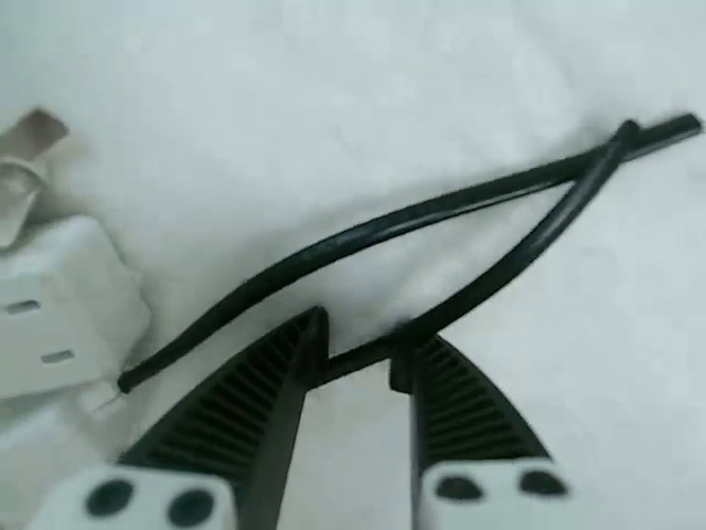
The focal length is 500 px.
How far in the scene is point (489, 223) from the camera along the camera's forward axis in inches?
4.85

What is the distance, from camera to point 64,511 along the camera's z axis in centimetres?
6.8

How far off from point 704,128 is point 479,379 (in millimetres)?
71

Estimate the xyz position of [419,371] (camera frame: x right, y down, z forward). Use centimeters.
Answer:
(1.6, 2.5, 11.0)

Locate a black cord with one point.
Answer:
(506, 269)

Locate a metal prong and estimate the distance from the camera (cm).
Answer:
(28, 144), 11.2 cm

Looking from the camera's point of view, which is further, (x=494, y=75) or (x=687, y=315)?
(x=687, y=315)

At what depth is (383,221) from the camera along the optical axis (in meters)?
0.114

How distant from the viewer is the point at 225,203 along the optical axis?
4.90 inches

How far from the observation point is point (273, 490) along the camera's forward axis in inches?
3.71

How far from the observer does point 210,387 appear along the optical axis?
3.93 inches

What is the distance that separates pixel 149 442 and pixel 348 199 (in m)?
0.068

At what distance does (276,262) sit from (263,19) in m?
0.058

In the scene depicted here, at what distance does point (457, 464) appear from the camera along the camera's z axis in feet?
0.269

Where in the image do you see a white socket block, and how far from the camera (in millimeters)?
[61, 315], 118 millimeters

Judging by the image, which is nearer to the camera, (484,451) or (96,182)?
(484,451)

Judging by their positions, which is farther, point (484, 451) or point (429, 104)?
point (429, 104)

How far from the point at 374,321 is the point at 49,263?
81mm

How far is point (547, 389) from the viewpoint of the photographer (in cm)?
14.8

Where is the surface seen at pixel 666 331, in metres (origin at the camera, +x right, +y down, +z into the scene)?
(0.087, 0.020, 0.136)
